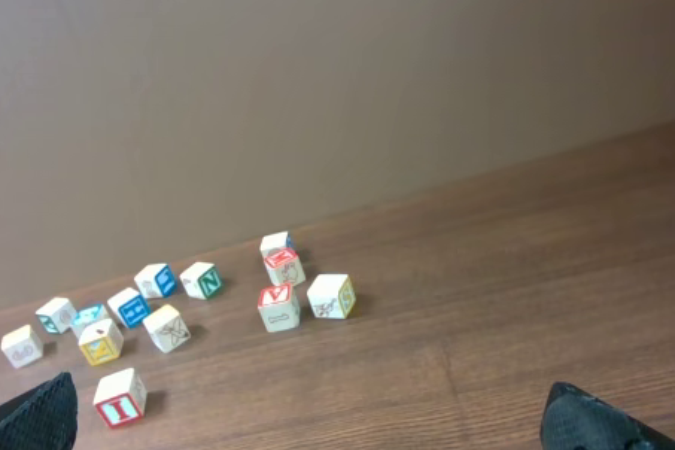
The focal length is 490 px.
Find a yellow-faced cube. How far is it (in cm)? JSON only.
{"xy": [100, 340], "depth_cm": 47.7}
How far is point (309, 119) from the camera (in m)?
0.59
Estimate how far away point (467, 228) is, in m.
0.51
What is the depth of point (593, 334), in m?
0.33
